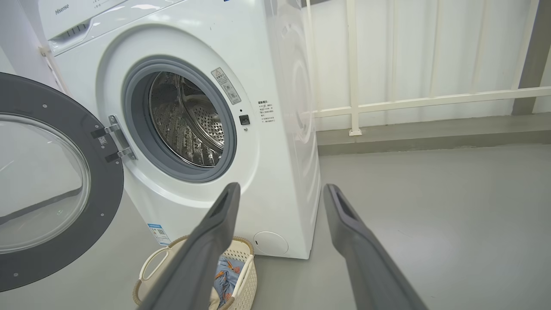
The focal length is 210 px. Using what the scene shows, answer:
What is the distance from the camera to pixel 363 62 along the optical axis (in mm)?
1036

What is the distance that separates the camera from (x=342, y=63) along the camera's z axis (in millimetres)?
1054

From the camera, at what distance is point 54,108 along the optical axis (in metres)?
0.444

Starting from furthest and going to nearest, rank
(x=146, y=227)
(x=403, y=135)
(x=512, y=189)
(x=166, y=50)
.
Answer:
(x=403, y=135) → (x=146, y=227) → (x=512, y=189) → (x=166, y=50)

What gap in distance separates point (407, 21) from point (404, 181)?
0.688 metres

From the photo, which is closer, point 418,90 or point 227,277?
point 227,277

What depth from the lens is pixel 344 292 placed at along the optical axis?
506mm

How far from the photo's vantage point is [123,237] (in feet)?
2.901

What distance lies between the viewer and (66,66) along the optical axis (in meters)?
0.499

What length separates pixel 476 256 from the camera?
1.660 ft

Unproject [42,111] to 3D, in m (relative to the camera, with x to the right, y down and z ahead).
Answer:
(-0.476, -0.085, 0.425)

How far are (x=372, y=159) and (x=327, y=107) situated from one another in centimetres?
36.1

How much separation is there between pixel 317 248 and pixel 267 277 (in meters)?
0.168

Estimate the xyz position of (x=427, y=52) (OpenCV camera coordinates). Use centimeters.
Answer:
(68.7, -44.5, 93.5)

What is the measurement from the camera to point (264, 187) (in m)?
0.508

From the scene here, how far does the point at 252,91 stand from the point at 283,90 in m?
0.062

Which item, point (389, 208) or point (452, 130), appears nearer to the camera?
point (389, 208)

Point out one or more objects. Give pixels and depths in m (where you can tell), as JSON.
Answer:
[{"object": "white railing", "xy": [430, 103], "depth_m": 1.001}, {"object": "open door", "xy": [47, 181]}]
